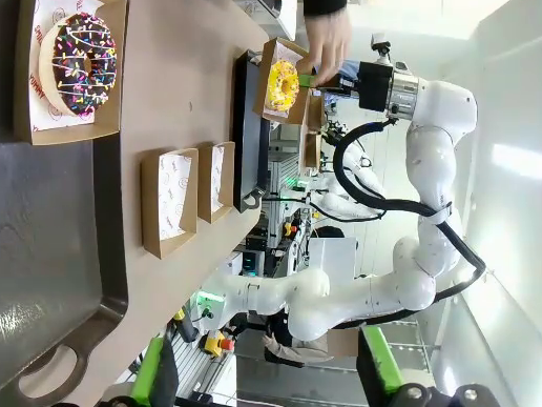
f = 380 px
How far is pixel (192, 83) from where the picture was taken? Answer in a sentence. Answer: The camera sees pixel (192, 83) at a depth of 634 millimeters.
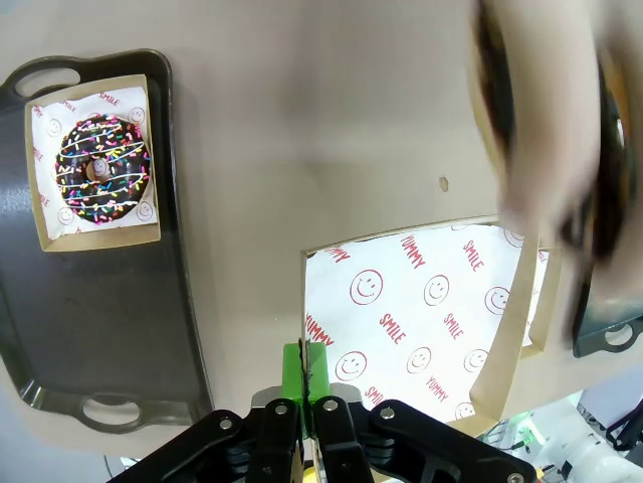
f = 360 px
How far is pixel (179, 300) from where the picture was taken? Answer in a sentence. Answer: The camera sees pixel (179, 300) at a depth of 351 millimeters.
